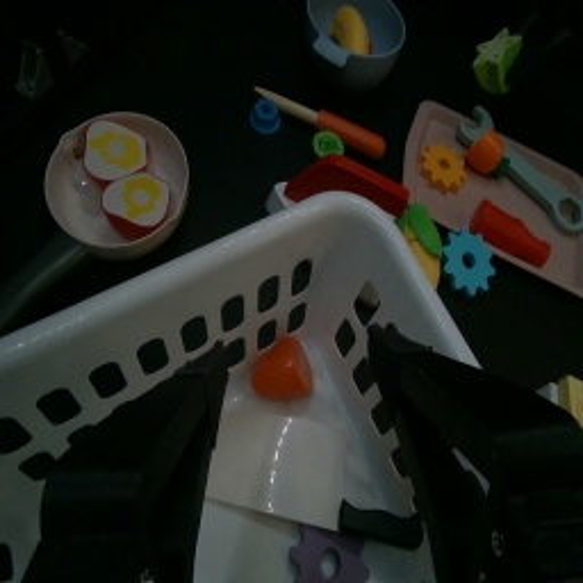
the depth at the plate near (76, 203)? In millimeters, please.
308
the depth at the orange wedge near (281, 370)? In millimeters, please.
263
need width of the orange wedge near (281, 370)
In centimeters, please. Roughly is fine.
4
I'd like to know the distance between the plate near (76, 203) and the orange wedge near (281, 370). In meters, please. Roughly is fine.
0.21
